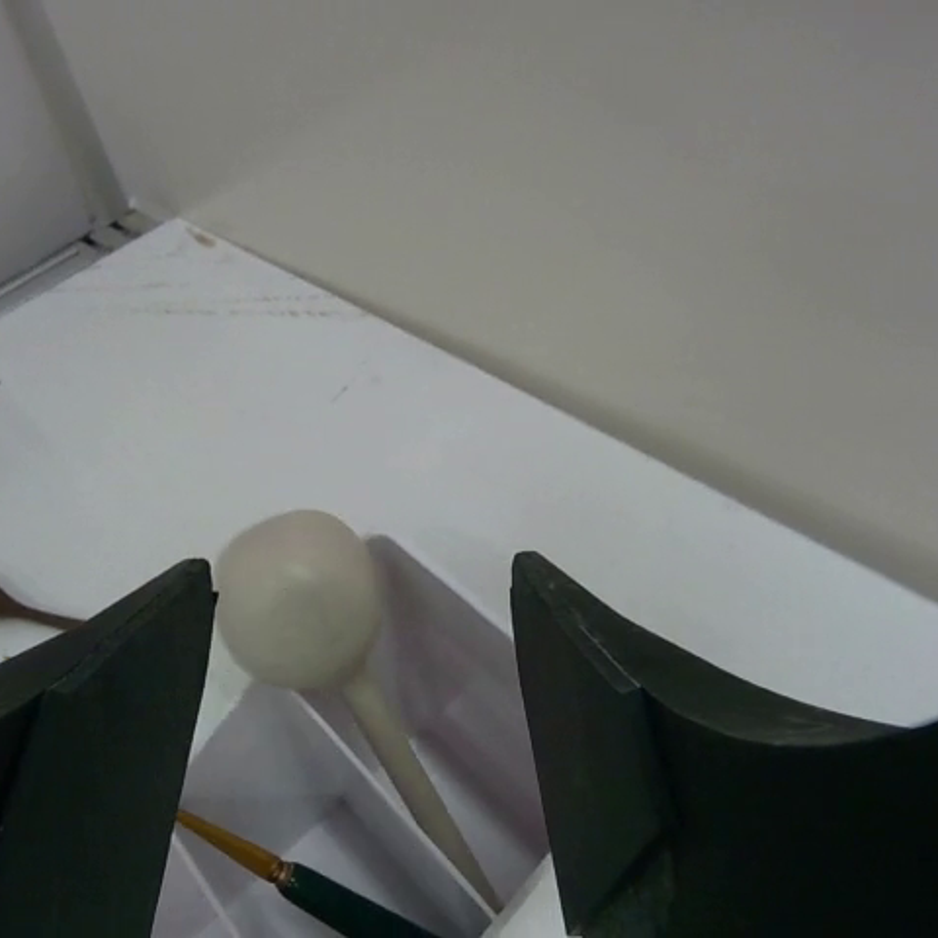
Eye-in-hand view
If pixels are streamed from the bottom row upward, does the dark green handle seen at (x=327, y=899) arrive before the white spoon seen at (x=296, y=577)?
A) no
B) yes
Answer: B
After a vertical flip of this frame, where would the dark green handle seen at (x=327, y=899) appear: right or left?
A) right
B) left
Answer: B
